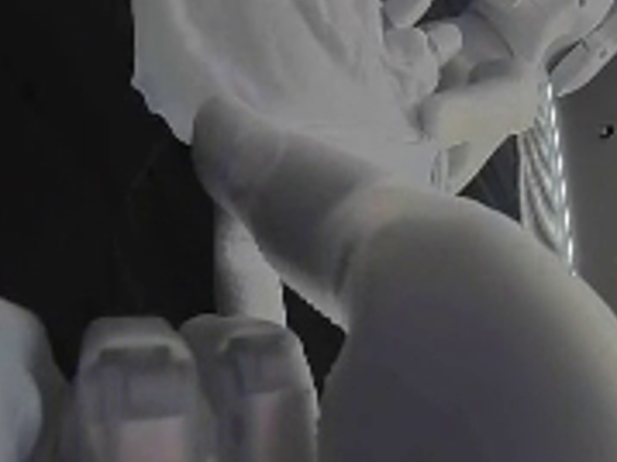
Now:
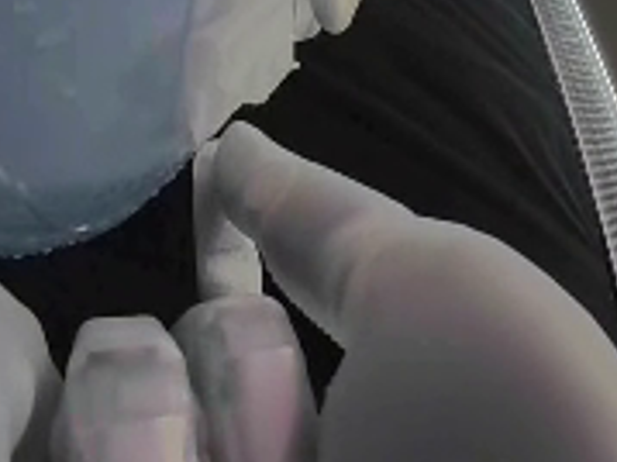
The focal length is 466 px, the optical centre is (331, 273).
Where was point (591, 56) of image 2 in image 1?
[557, 200]
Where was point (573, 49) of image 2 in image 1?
[543, 187]
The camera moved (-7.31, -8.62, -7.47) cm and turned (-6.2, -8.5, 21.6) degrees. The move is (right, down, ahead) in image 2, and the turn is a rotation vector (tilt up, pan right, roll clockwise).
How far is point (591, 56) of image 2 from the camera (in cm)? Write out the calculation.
In image 1: (557, 200)
Lens distortion: too large to triangulate
Depth by eye ~ 170.2 cm
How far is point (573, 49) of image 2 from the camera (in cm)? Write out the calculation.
In image 1: (543, 187)
Lens distortion: too large to triangulate
Depth by eye ~ 178.8 cm
